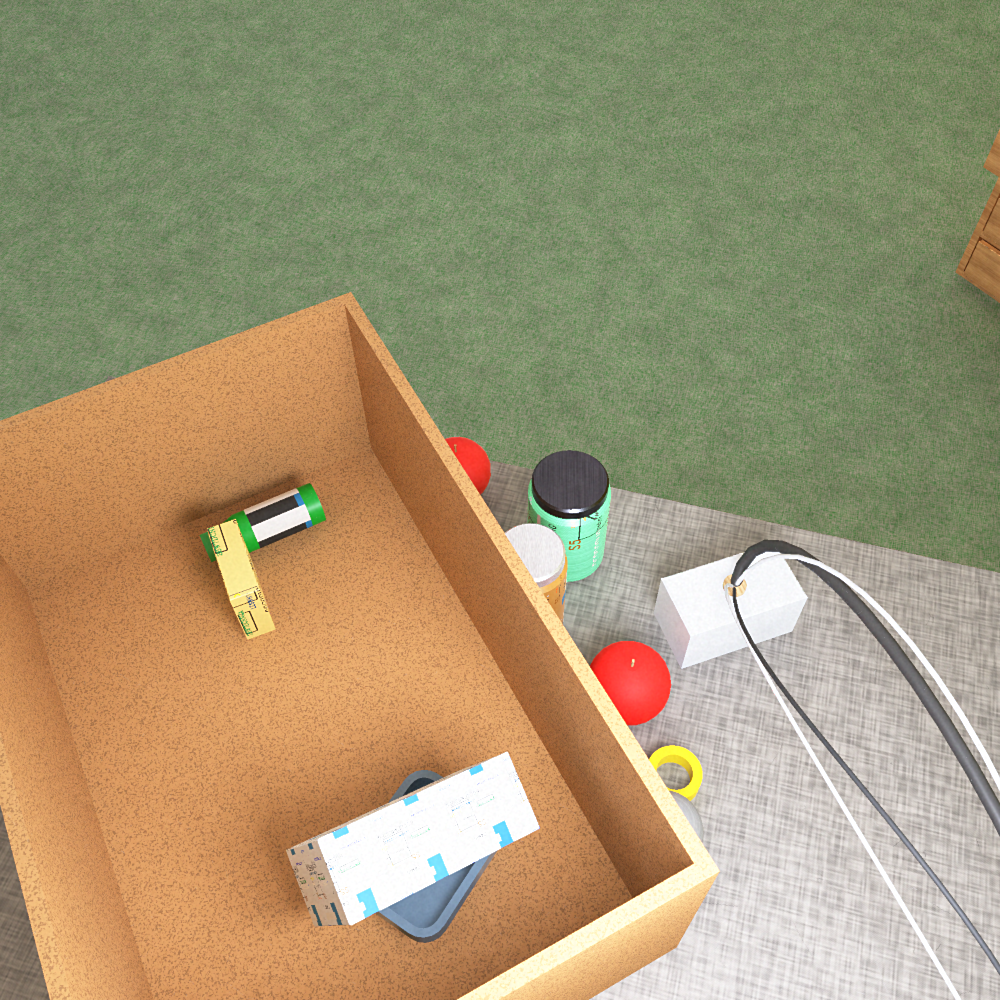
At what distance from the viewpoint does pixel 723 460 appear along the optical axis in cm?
198.8

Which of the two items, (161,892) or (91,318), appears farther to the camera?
(91,318)

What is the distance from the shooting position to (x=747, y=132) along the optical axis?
8.408 ft

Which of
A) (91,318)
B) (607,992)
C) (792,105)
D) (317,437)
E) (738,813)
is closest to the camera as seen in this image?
(607,992)

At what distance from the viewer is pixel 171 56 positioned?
278.1cm

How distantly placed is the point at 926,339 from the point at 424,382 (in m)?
1.04

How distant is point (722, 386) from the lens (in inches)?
82.44

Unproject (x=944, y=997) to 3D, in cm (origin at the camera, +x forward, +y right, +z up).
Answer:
(82.7, 35.2, -39.4)

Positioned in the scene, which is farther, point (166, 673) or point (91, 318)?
point (91, 318)

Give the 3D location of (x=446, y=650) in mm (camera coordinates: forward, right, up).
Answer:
(1004, -51, -145)

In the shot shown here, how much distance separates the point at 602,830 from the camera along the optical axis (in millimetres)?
872

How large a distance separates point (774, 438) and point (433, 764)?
1279 millimetres

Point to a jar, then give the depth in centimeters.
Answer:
[572,506], 94.9 centimeters

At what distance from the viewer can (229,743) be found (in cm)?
95.3

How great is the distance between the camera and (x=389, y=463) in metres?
1.08

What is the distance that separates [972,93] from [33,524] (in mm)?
2553

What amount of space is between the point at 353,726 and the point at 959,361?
65.12 inches

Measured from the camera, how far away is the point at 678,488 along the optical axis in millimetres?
1952
